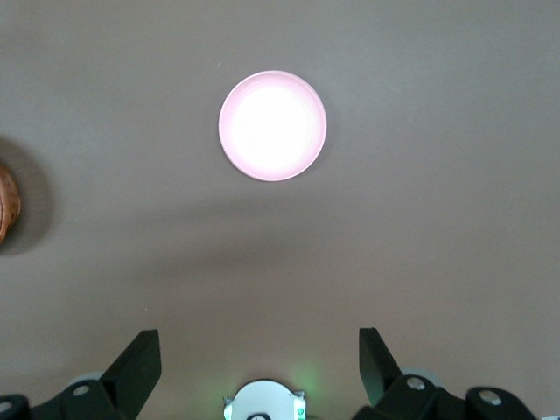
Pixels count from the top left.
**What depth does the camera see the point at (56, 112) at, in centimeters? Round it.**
65 centimeters

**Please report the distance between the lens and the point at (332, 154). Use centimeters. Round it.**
66 centimeters

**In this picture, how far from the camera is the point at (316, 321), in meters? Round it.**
0.74 meters

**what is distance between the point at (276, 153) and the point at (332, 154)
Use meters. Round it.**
0.11 meters

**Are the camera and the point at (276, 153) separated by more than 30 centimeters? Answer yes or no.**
Yes

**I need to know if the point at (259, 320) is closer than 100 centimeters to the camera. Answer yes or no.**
Yes

